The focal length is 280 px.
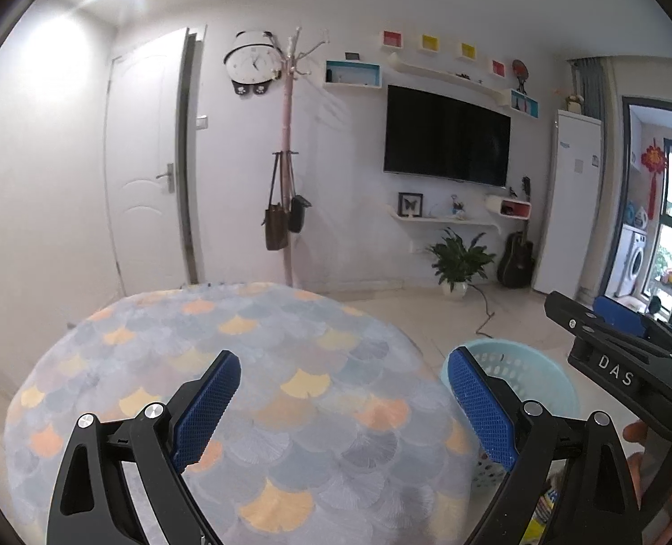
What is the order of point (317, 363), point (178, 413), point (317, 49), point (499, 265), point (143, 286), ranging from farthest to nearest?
1. point (499, 265)
2. point (143, 286)
3. point (317, 49)
4. point (317, 363)
5. point (178, 413)

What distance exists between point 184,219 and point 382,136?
1449 millimetres

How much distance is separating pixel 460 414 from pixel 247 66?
1976 mm

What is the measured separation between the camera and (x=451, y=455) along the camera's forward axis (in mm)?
198

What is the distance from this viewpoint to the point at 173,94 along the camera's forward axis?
127.7cm

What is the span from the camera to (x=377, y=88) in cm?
148.0

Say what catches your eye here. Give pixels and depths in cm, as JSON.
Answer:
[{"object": "scale-patterned grey-and-orange cloth", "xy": [264, 388], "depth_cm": 27.3}]

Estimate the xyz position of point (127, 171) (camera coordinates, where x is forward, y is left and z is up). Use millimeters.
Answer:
(1461, 1494, 724)

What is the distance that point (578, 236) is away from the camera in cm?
162.3

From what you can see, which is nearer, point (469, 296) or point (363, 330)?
point (363, 330)

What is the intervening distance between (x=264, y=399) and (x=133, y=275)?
7.127ft

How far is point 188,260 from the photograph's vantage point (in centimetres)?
177.7

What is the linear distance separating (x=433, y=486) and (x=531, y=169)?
8.450ft

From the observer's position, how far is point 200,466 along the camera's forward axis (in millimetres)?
173

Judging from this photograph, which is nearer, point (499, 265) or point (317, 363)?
point (317, 363)

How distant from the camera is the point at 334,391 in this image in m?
0.28

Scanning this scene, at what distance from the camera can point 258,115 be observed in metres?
1.52

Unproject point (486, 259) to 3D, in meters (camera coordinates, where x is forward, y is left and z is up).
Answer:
(1.688, -1.023, 0.091)
